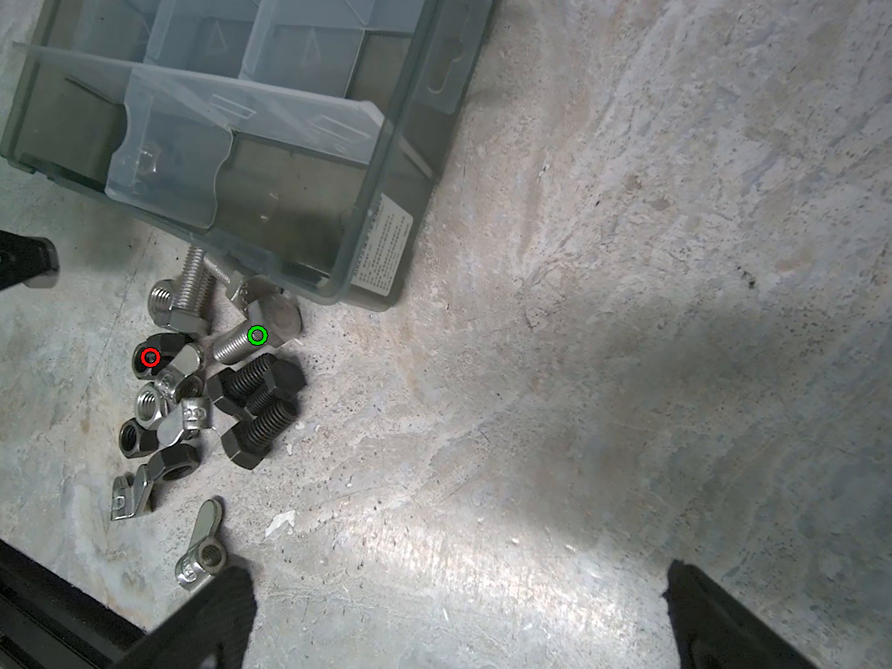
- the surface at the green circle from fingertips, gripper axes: left 9 cm, up 0 cm and forward 13 cm
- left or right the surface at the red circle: left
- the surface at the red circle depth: 25 cm
